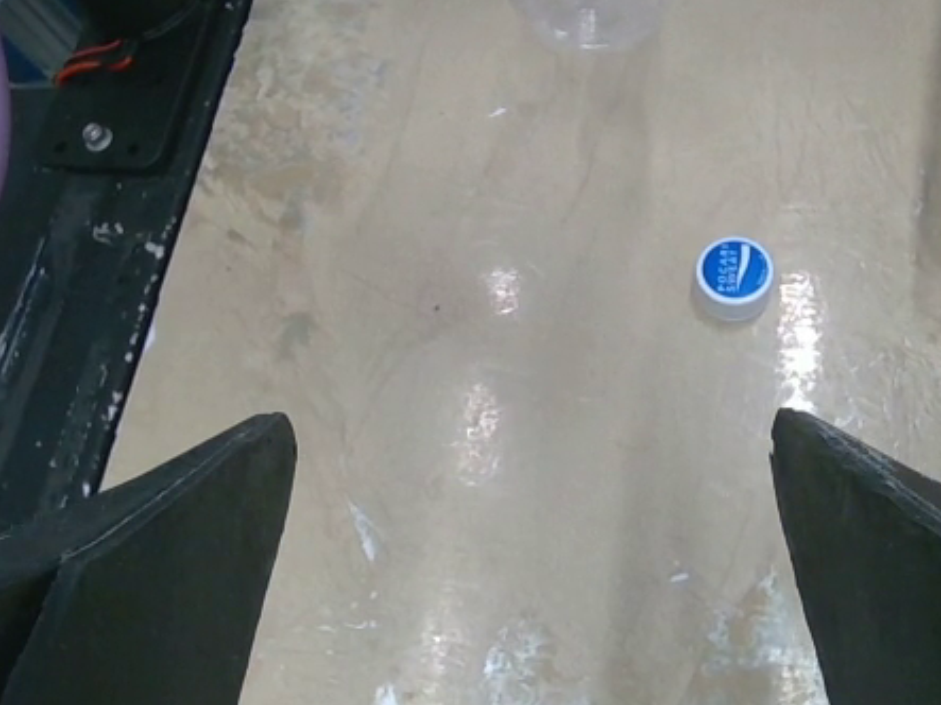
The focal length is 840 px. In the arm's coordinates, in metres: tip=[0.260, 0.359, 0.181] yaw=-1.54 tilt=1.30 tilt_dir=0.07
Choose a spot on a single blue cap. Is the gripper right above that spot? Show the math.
Single blue cap: pixel (733, 274)
Going straight down, the gripper lands at: (597, 568)
Gap right in the picture: about 0.056 m
Gap up in the picture: about 0.104 m
Picture right, in the arm's axes = (cos(yaw), sin(yaw)) = (cos(-1.54), sin(-1.54)) = (0.031, -1.000)
Picture up, in the arm's axes = (-sin(yaw), cos(yaw)) = (1.000, 0.031)
Move = gap right * picture right + gap up * picture up = 0.056 * (0.031, -1.000) + 0.104 * (1.000, 0.031) = (0.106, -0.053) m
Goal = tip + move = (0.260, 0.359) + (0.106, -0.053) = (0.366, 0.306) m
Distance to move = sqrt(0.106^2 + (-0.053)^2) = 0.119 m
Lined up (within 0.02 m)? 0.119 >= 0.02, so no
